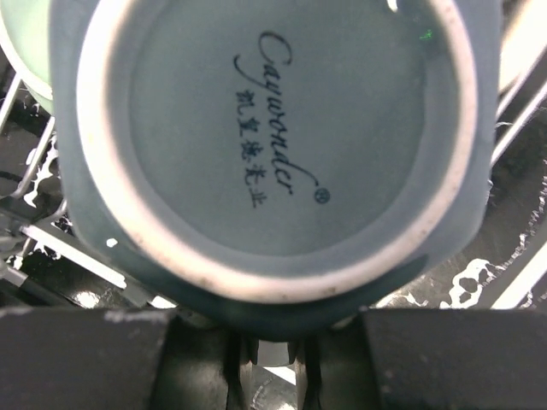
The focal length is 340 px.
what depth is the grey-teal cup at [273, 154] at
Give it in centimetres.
about 6.7 centimetres
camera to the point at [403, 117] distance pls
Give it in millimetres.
about 70 millimetres
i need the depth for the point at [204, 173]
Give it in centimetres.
about 6.5 centimetres
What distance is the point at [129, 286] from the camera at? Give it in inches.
about 6.7 inches
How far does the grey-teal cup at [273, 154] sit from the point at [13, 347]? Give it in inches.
about 1.9 inches
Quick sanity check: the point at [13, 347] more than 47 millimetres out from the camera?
no
